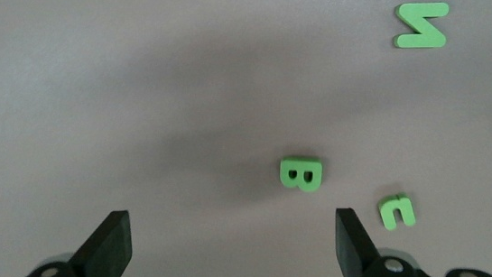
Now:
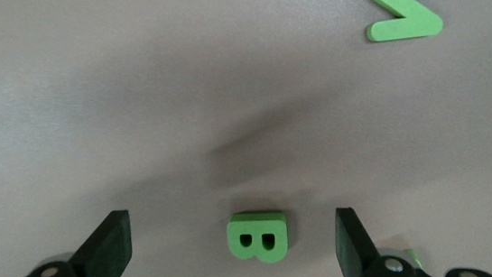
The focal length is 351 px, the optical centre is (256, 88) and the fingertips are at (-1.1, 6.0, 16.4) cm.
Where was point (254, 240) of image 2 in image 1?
[298, 175]
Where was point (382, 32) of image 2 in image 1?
[404, 42]
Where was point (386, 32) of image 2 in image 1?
[407, 42]
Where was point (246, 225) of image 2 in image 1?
[294, 163]
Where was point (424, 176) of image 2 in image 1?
[420, 142]
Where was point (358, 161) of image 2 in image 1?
[376, 128]
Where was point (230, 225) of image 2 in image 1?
[283, 162]
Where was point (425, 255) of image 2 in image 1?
[416, 198]
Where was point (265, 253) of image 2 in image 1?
[305, 184]
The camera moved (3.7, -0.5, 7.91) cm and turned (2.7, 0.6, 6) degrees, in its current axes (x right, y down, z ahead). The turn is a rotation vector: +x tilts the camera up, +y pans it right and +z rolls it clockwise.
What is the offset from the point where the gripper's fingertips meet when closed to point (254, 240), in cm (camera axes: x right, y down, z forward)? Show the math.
Same point in image 1: (298, 175)
Lens distortion: small
Without the rotation = (298, 175) rotated by (-2.7, -0.6, -6) degrees = (305, 188)
Parallax in y = 188 - 240 = -52 px
Pixels from centre = 188 - 88 = 100 px
Depth = (focal length * move down - pixels from centre * move ahead) / parallax = (351 * (-0.5) - 100 * 7.91) / (-52) = (-175.5 - 791) / (-52) = -966.5 / (-52) = 18.6 cm
Right of the camera = (x - centre x) * depth / focal length = (254 - 256) * 18.6 / 351 = -0.1 cm
Down from the camera = (y - centre y) * depth / focal length = (240 - 88) * 18.6 / 351 = 8.1 cm
From the fingertips = (right, down, depth) - fingertips = (-0.1, 8.1, 18.6) - (-1.1, 6.0, 16.4) = (1.0, 2.1, 2.2) cm
Is that point where the fingertips would close? no
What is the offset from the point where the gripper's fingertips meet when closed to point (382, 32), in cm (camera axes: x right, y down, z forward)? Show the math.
Same point in image 1: (404, 42)
Lens distortion: small, but the shift is too small to rely on once the turn is undone
Estimated depth: about 15.8 cm
Right of the camera = (x - centre x) * depth / focal length = (382 - 256) * 15.8 / 351 = 5.7 cm
Down from the camera = (y - centre y) * depth / focal length = (32 - 88) * 15.8 / 351 = -2.5 cm
From the fingertips = (right, down, depth) - fingertips = (5.7, -2.5, 15.8) - (-1.1, 6.0, 16.4) = (6.8, -8.5, -0.6) cm
Is that point where the fingertips would close? no
